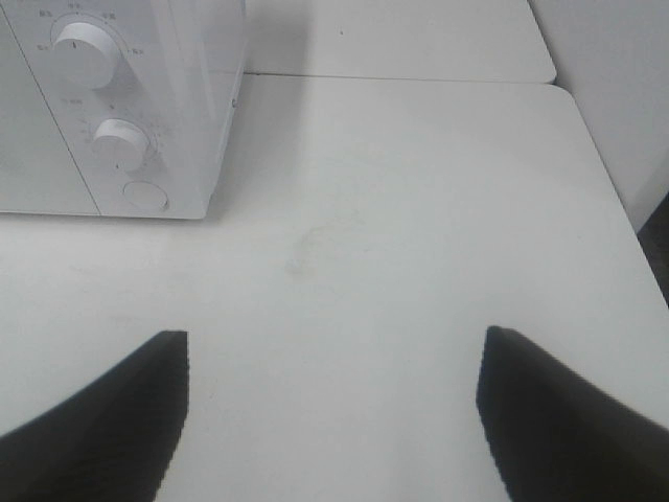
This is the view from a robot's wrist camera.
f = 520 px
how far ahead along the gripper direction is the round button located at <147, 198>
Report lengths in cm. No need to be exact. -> 31 cm ahead.
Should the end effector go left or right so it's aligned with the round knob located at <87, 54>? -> Left, I think.
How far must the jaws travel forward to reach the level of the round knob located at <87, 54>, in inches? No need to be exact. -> 9 in along the approach axis.
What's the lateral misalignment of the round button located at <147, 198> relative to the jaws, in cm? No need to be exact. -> About 15 cm left, I think.
